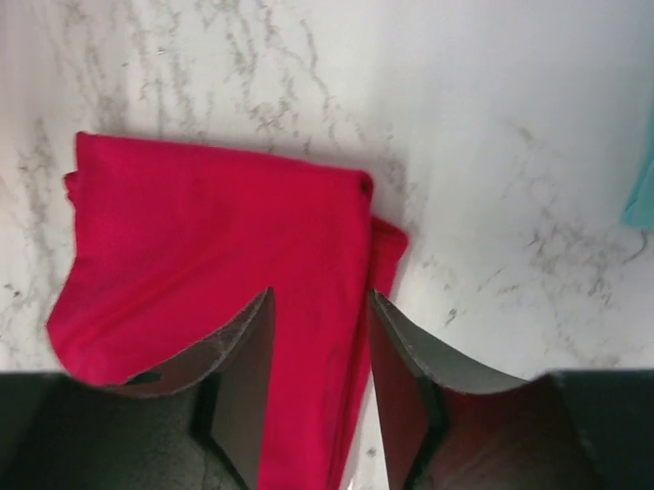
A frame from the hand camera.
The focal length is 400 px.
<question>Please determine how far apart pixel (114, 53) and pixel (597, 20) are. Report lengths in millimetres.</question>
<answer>284 mm.</answer>
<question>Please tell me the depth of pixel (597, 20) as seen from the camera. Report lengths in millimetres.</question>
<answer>146 mm.</answer>
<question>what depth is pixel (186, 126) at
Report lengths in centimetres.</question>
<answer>25.4 cm.</answer>
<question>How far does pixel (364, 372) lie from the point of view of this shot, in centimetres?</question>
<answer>20.5 cm.</answer>
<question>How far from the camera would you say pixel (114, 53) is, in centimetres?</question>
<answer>27.6 cm.</answer>
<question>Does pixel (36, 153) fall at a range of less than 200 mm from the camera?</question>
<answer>No.</answer>
